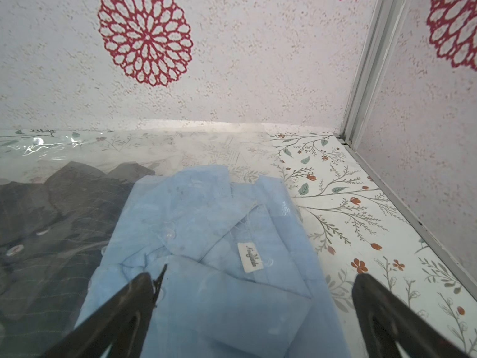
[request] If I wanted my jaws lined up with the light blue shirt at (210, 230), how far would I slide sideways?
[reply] Maybe 0.05 metres left.
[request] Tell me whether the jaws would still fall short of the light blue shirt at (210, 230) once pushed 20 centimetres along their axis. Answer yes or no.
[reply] no
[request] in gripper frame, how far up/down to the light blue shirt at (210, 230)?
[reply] You'd move 0.07 metres down.
